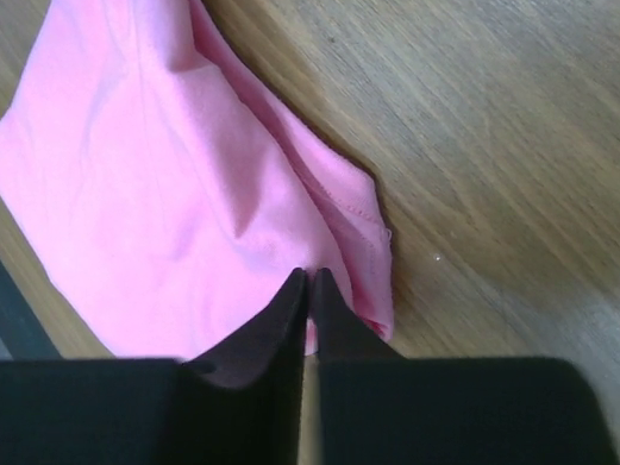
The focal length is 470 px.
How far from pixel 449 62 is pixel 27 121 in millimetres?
226

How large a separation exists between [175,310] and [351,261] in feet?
0.33

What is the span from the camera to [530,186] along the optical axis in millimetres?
135

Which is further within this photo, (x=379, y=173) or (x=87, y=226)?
(x=87, y=226)

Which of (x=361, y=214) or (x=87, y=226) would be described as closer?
(x=361, y=214)

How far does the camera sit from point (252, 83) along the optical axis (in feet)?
0.58

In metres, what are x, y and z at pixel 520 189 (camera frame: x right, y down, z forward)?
(0.063, -0.013, 0.137)

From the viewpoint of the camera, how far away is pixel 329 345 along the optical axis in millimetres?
87

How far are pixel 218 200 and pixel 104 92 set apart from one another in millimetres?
91

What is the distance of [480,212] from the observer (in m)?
0.15

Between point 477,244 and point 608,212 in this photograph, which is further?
point 477,244

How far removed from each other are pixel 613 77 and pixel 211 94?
0.12 metres

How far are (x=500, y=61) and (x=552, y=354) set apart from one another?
9.3 centimetres

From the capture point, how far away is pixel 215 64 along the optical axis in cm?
16.8

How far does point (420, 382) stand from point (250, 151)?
137mm

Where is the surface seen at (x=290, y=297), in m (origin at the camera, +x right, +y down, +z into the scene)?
(-0.005, 0.016, 0.117)

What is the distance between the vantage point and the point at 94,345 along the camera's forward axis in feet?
1.25

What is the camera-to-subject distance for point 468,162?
0.14 meters

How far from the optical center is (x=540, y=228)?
0.14 m

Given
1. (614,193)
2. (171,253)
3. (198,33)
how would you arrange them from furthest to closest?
1. (171,253)
2. (198,33)
3. (614,193)

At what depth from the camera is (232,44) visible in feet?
0.61

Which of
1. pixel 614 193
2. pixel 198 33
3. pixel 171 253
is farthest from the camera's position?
pixel 171 253

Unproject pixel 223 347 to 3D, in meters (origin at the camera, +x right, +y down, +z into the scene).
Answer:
(-0.016, 0.021, 0.088)
